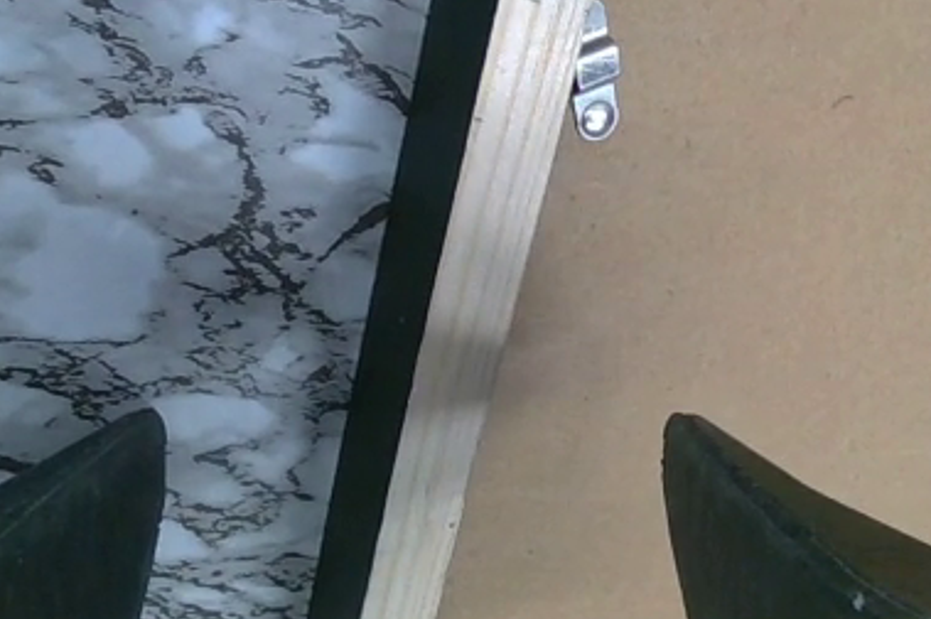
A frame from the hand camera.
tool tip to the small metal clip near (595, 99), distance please 6.1cm
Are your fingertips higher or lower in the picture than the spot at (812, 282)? lower
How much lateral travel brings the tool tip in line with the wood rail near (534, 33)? 1.8cm to the right
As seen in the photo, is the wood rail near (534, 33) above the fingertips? yes
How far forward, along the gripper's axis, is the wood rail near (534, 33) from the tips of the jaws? 3.3cm
